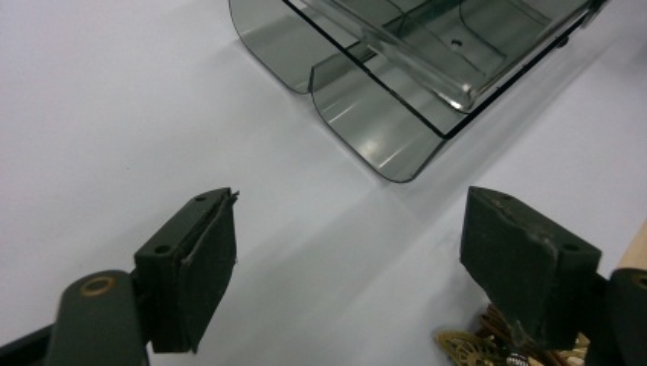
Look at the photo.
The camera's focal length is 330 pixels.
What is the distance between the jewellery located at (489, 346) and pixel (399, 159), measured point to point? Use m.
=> 0.081
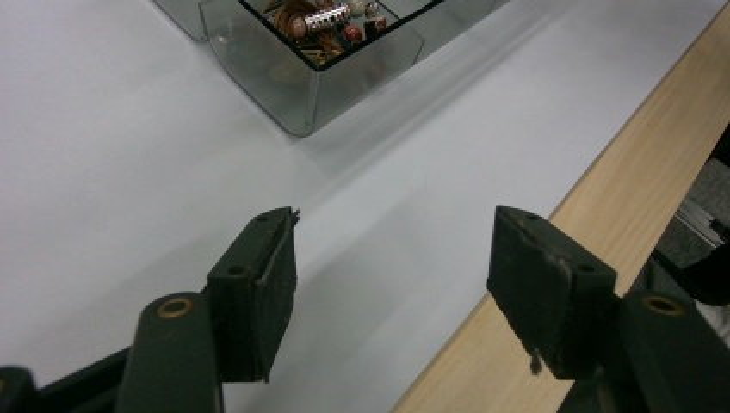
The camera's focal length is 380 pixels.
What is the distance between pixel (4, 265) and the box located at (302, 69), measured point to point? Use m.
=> 0.105
